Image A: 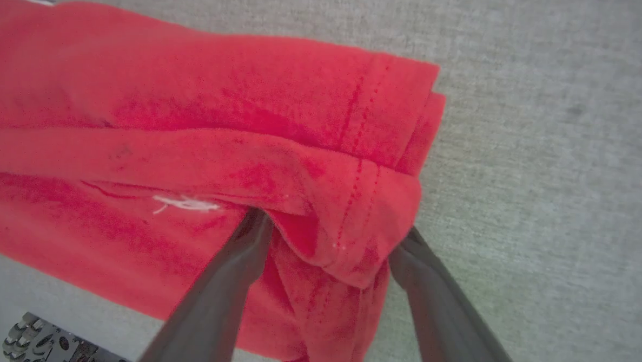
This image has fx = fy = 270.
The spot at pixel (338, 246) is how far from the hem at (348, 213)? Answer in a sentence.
I'd say 0.4 inches.

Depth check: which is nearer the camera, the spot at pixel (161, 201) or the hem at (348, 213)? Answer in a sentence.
Pretty sure it's the hem at (348, 213).

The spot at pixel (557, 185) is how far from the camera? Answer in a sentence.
It's about 3.3 inches away.

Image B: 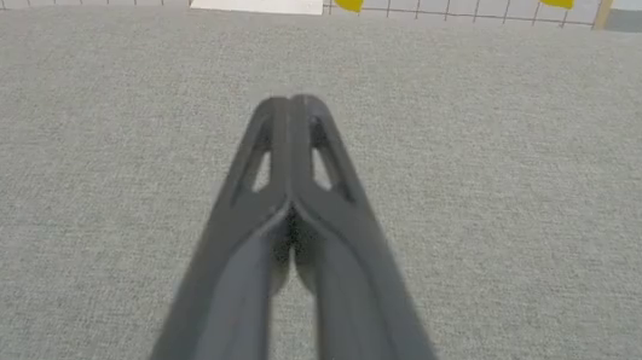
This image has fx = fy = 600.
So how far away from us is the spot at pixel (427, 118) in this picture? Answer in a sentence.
It's 14.1 inches away.

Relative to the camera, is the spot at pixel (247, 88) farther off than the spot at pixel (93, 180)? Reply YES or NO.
YES.

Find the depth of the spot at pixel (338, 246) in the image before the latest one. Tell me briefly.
Roughly 3.3 inches.

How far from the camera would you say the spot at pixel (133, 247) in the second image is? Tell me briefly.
Estimated at 10.8 inches.

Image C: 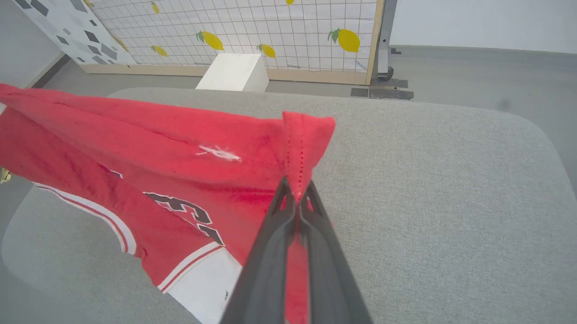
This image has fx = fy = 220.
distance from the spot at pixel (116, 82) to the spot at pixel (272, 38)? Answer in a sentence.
That's roughly 43.8 inches.

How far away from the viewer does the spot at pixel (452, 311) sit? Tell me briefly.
Looks like 10.4 inches.

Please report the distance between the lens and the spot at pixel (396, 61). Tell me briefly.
38.6 inches, roughly.

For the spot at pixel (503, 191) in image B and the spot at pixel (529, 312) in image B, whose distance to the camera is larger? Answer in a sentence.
I think the spot at pixel (503, 191) in image B.

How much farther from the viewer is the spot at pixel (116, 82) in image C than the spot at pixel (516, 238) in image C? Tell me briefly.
41.7 inches farther.

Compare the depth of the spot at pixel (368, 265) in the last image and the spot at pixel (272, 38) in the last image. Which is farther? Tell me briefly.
The spot at pixel (272, 38) in the last image.

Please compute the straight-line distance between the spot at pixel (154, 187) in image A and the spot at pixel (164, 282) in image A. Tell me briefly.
Around 1.8 inches, point to point.

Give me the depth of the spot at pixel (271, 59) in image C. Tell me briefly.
Close to 38.5 inches.

